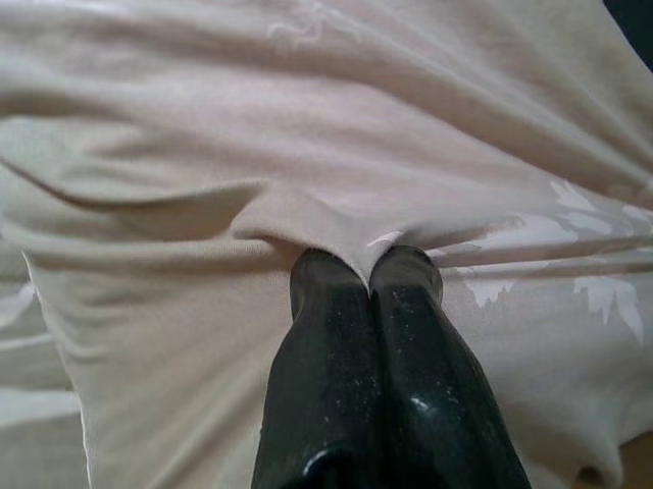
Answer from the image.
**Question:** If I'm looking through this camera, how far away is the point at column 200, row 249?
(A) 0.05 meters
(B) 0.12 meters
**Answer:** (B)

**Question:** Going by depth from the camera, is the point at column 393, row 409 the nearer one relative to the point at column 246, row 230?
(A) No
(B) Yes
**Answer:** (B)

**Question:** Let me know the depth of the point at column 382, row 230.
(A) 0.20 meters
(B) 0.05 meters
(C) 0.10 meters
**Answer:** (C)

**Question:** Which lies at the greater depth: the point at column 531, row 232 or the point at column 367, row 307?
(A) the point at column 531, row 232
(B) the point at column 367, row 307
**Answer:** (A)

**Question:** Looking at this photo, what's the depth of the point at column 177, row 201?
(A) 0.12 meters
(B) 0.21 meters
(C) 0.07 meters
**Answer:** (A)

